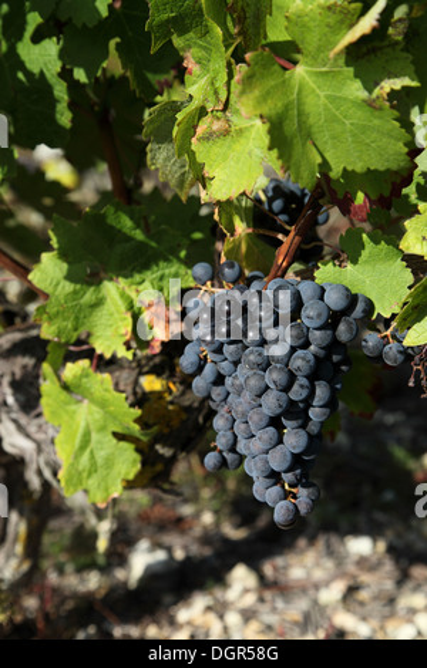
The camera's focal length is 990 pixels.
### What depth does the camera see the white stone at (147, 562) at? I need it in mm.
Its depth is about 1177mm.

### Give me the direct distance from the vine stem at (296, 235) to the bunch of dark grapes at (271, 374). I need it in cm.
roughly 9.2cm

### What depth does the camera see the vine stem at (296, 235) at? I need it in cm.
60.2cm.

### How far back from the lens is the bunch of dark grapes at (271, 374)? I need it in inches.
Its depth is about 22.4in.

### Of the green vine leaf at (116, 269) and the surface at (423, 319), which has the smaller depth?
The surface at (423, 319) is closest.

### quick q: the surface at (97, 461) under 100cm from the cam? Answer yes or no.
yes

